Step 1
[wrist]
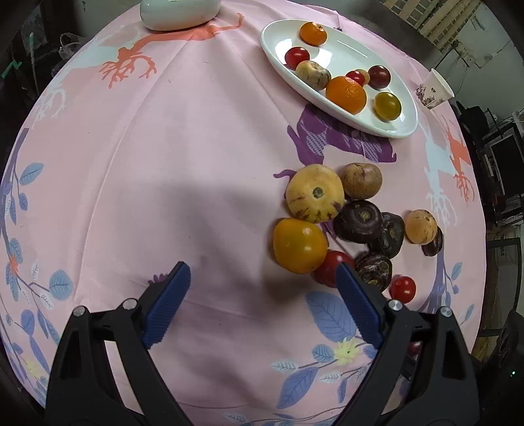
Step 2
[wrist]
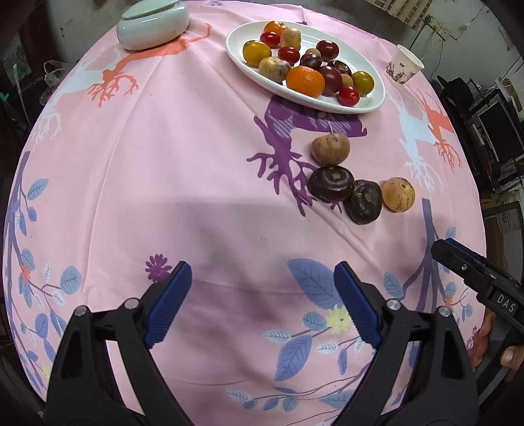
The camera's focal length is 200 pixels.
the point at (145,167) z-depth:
17 cm
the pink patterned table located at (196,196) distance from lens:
18 cm
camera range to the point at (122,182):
16 cm
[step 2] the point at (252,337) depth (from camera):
15 cm
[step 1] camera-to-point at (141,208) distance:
14 cm
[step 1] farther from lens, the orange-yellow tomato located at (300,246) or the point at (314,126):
The point at (314,126)
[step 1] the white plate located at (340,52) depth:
25 cm
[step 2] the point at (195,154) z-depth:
19 cm
